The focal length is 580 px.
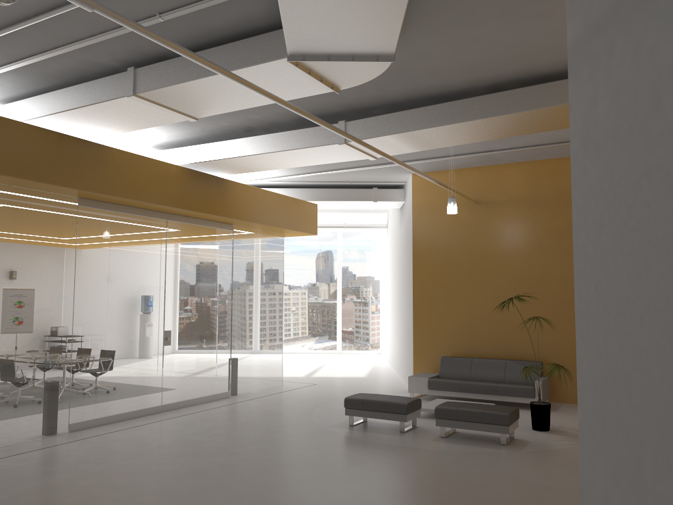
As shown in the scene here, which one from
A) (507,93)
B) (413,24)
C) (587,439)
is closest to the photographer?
(587,439)

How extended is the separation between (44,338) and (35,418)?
1.03m

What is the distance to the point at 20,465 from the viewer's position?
21.2 ft

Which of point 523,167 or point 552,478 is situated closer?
point 552,478

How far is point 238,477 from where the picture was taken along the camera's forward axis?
6.06m

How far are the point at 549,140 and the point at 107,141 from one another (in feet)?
24.1

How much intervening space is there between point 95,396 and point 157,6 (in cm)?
566

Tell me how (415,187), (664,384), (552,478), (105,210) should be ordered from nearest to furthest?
(664,384) < (552,478) < (105,210) < (415,187)

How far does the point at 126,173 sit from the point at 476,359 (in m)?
6.98

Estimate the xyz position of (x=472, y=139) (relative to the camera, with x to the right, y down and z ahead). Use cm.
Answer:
(187, -155, 804)

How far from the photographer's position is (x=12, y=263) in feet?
24.4

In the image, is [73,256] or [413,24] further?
[73,256]

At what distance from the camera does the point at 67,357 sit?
8071 mm

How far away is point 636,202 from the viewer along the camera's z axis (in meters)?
3.22

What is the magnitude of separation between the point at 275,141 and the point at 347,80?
2.82 metres

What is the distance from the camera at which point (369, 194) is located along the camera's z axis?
1343 centimetres

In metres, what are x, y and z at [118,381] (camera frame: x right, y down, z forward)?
(-3.29, 1.95, 8.81)

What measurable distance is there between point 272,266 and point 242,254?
1015mm

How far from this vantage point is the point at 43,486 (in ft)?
18.8

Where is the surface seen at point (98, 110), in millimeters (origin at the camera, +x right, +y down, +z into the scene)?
(-2870, -1714, 7022)

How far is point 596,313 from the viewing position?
3.70 m

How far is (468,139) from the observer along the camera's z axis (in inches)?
315

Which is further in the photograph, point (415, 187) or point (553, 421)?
point (415, 187)
